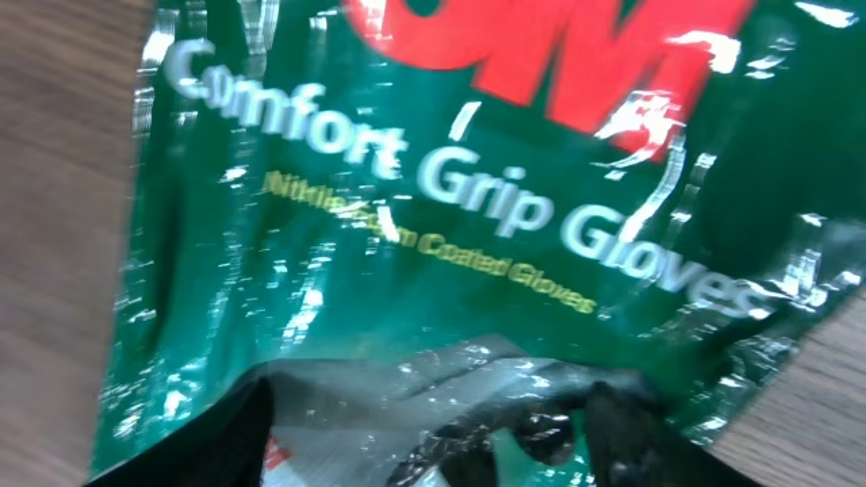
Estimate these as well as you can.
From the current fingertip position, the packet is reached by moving zero centimetres to the left, three centimetres up and one centimetre forward.
